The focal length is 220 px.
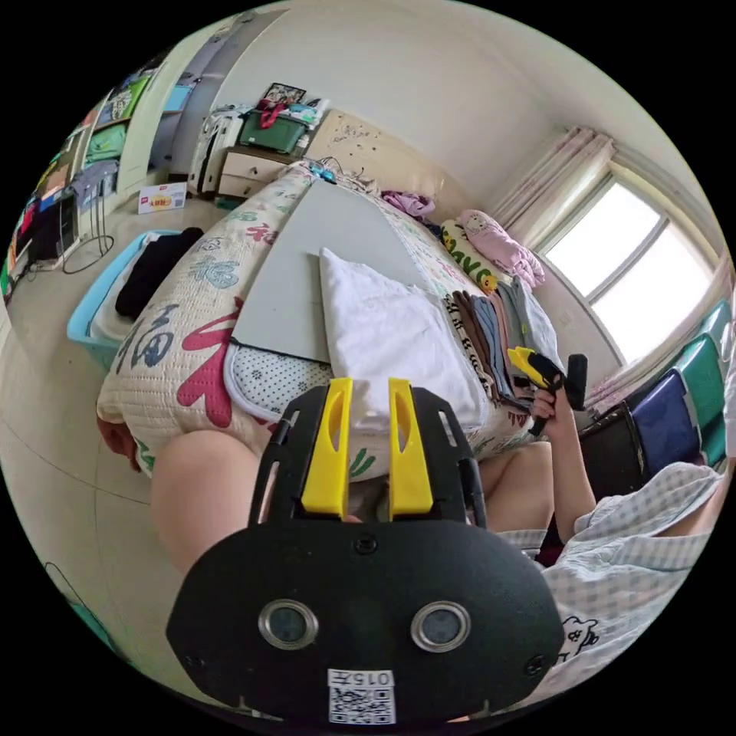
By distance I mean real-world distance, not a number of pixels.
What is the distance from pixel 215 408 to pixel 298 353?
0.121m

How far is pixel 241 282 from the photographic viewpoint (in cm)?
29.3

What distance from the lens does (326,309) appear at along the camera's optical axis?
32.4 cm

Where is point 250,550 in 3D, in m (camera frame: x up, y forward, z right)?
(-0.046, 0.040, -0.032)

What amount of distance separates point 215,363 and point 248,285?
0.540 ft

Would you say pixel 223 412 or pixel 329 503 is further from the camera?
pixel 223 412

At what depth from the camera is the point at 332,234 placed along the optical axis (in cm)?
55.0

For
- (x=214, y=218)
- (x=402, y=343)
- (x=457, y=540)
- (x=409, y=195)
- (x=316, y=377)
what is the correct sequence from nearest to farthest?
(x=457, y=540)
(x=316, y=377)
(x=402, y=343)
(x=214, y=218)
(x=409, y=195)

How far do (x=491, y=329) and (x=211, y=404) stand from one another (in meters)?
0.735

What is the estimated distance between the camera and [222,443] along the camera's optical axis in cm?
17.8

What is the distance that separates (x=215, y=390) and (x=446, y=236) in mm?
2124

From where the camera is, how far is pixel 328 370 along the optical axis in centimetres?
28.3

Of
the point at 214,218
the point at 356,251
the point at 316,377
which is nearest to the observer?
the point at 316,377

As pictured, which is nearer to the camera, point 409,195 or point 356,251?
point 356,251

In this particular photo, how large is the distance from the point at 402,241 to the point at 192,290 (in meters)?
0.938

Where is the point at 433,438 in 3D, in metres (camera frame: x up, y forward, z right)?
(-0.026, 0.083, 0.026)

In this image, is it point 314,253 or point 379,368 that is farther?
point 314,253

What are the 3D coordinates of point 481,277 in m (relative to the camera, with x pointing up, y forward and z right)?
(0.712, 1.341, 0.809)

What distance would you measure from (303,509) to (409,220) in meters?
2.062

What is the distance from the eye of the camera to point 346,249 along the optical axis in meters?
0.531

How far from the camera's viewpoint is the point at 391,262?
644 mm

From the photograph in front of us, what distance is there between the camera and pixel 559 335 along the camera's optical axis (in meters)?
1.375

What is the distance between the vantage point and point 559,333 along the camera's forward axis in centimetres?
137.6
